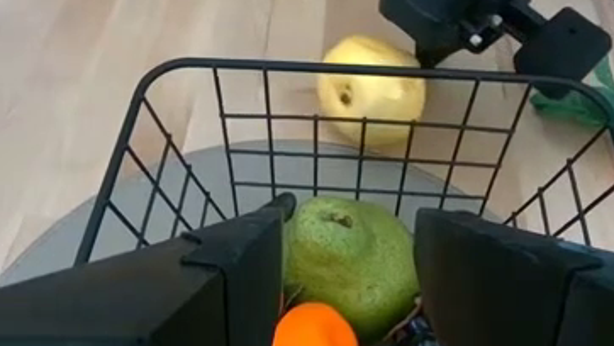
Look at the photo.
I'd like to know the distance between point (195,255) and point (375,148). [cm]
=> Close to 32.7 cm.
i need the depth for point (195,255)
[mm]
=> The camera is 69 mm from point (195,255).
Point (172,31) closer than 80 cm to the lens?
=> Yes.
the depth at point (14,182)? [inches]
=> It's 14.8 in away.
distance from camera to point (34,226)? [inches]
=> I'd say 14.1 in.
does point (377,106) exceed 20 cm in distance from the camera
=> Yes.
